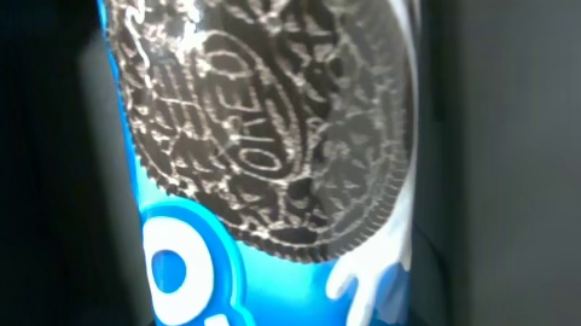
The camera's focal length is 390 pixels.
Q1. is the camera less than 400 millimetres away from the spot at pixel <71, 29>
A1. Yes.

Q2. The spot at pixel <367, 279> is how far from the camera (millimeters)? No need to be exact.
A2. ~60 millimetres.

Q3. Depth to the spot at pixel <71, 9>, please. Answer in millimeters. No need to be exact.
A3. ~185 millimetres.

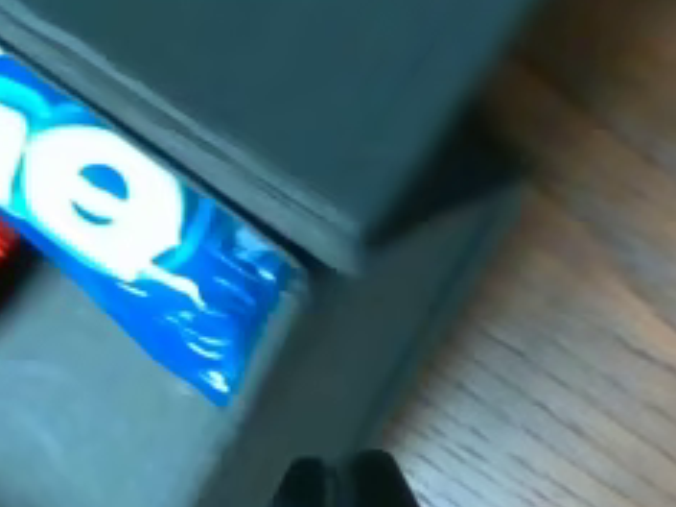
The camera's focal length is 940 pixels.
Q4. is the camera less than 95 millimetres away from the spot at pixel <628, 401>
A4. No.

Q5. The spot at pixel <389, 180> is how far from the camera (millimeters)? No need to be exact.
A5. ~87 millimetres.

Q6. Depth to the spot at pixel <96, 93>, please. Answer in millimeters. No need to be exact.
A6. ~95 millimetres.

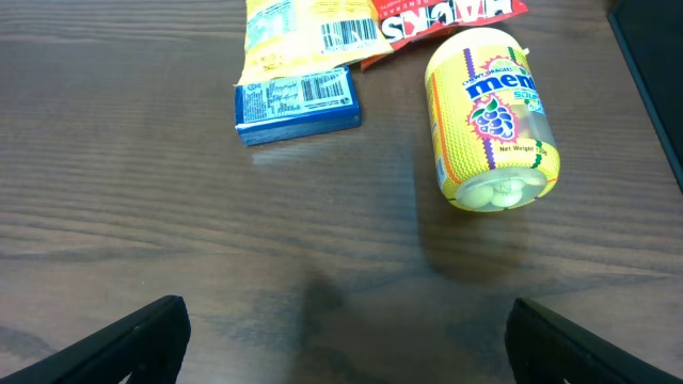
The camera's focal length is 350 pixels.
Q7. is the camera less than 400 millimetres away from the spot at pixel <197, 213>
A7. Yes.

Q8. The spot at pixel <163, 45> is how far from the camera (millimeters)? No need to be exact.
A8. ~289 millimetres.

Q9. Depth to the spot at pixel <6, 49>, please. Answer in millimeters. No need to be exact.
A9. ~301 millimetres.

